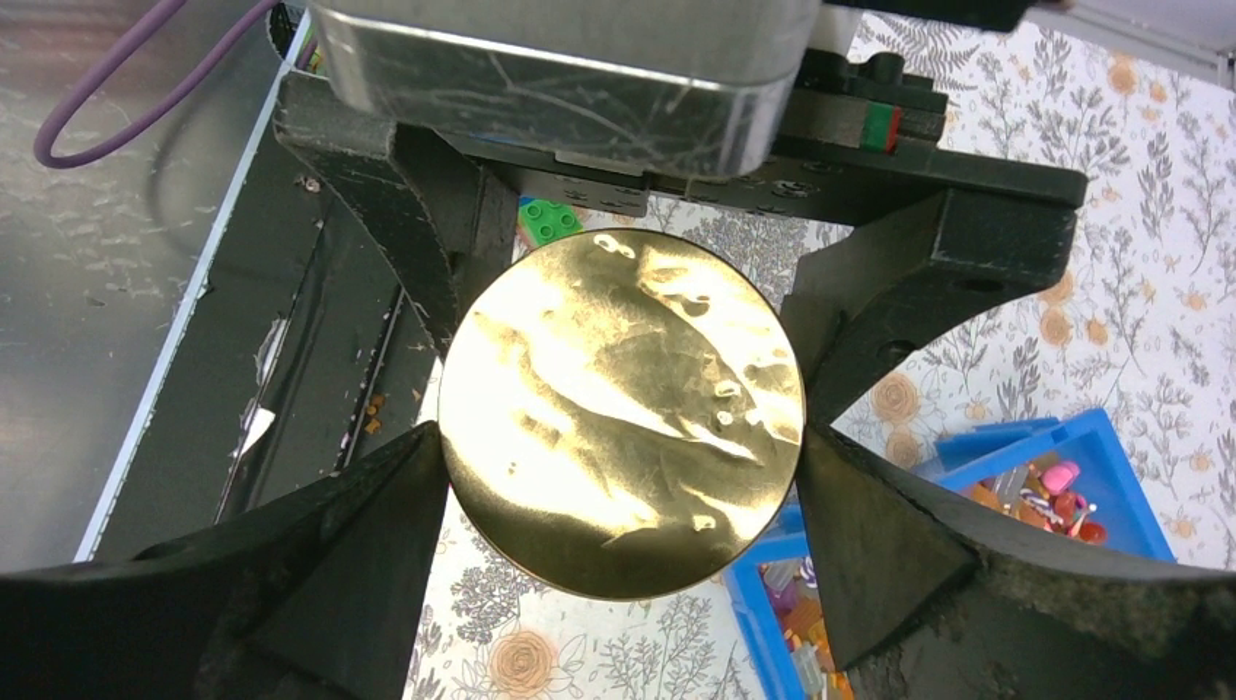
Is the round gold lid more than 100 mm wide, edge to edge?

no

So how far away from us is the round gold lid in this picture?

136 mm

